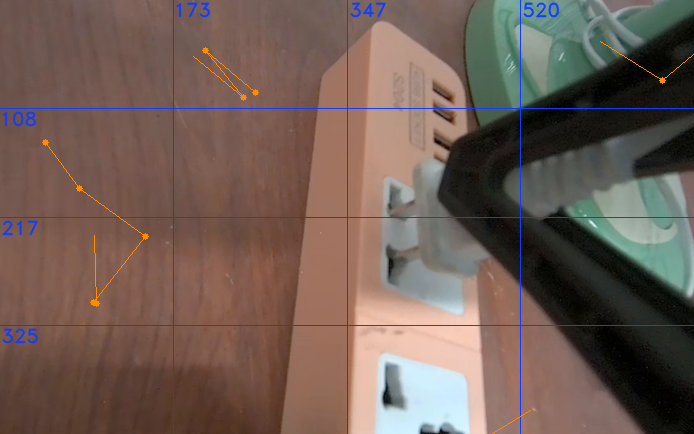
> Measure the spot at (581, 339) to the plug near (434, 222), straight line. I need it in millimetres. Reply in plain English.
Close to 47 millimeters.
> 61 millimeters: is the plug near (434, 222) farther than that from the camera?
Yes
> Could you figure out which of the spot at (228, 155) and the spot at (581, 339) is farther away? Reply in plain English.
That's the spot at (228, 155).
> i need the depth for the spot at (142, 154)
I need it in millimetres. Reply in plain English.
Roughly 108 millimeters.
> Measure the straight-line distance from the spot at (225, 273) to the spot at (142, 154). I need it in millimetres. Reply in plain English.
Looks like 39 millimeters.
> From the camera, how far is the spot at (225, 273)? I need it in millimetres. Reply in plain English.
The depth is 114 millimeters.
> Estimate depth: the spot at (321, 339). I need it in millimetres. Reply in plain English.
I'd say 113 millimeters.
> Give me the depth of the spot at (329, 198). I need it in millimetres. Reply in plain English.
I'd estimate 131 millimeters.
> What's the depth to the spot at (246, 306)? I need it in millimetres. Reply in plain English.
About 115 millimeters.
